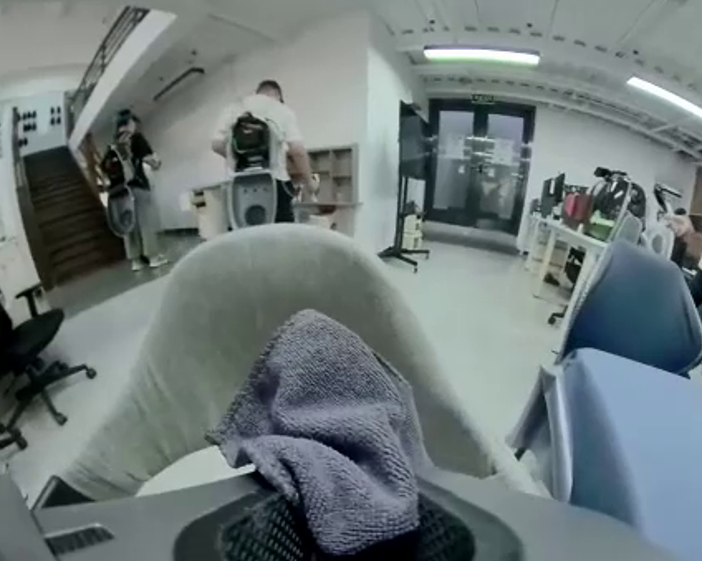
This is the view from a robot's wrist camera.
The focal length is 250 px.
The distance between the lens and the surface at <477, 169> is 4.599 m.
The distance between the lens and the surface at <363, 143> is 2.688 m.
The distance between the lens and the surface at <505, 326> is 1.769 m.
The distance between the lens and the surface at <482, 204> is 4.712 m.
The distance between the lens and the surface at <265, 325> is 0.279 m.
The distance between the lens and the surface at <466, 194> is 4.841 m.
